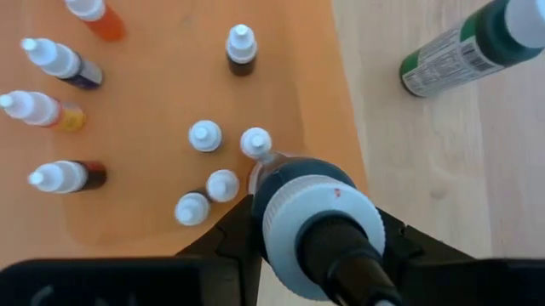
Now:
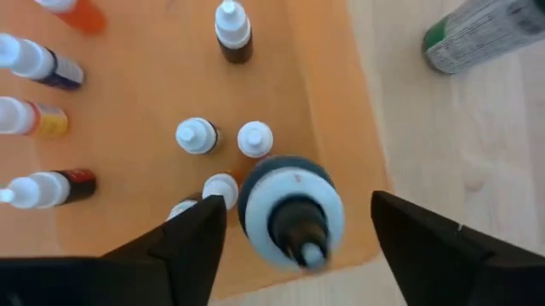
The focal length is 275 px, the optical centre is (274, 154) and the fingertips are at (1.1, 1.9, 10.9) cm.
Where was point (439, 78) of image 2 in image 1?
[412, 100]
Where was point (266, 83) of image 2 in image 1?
[266, 94]
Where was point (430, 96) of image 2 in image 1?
[404, 115]
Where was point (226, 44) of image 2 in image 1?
[234, 59]
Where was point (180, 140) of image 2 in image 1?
[194, 139]
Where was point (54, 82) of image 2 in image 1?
[77, 81]
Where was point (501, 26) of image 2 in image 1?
[458, 62]
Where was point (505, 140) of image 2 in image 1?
[465, 156]
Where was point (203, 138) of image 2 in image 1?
[212, 139]
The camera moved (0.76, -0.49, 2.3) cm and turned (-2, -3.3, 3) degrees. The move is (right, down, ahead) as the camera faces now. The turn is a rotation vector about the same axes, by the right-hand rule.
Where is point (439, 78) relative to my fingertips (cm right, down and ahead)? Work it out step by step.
In image 1: (412, 100)
Lens distortion: small
With the camera's turn undone = (412, 100) rotated by (2, 3.3, -3) degrees = (430, 80)
Shift in x = 430 - 439 = -9 px, too small to triangulate
Depth ≈ 17.7 cm
Right of the camera ≈ 10.8 cm
Down from the camera ≈ -4.9 cm
Offset = (right, down, depth) - fingertips = (10.8, -4.9, 17.7) - (1.1, 1.9, 10.9) = (9.7, -6.8, 6.8) cm
Is that point where the fingertips would close? no
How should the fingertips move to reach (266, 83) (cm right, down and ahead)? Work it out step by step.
In image 1: (266, 94)
Lens distortion: small
With the camera's turn undone = (266, 94) rotated by (2, 3.3, -3) degrees = (278, 84)
Shift in x = 278 - 266 = 12 px
Pixels from centre = 278 - 274 = 4 px
Depth = (focal length × move right - pixels from centre × move ahead) / shift = (275 × 0.76 - 4 × 2.3) / 12 = (209 - 9.2) / 12 = 199.8 / 12 = 16.7 cm
Right of the camera = (x - centre x) × depth / focal length = (266 - 274) × 16.7 / 275 = -0.5 cm
Down from the camera = (y - centre y) × depth / focal length = (83 - 154) × 16.7 / 275 = -4.3 cm
Offset = (right, down, depth) - fingertips = (-0.5, -4.3, 16.7) - (1.1, 1.9, 10.9) = (-1.6, -6.2, 5.8) cm
Is that point where the fingertips would close? no
